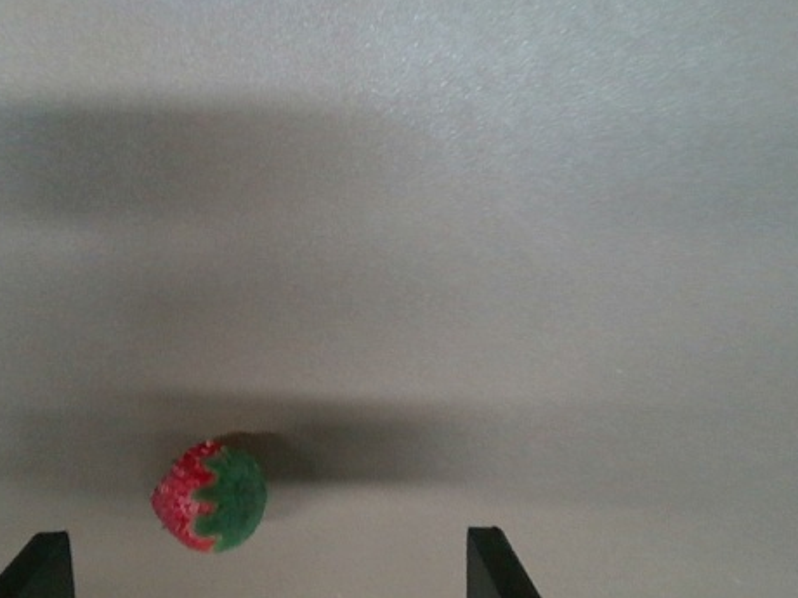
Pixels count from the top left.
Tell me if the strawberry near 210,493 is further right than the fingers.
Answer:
No.
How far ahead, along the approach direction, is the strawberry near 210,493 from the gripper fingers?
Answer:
Along where the gripper points, the separation between its tips and the strawberry near 210,493 is 2.7 centimetres.
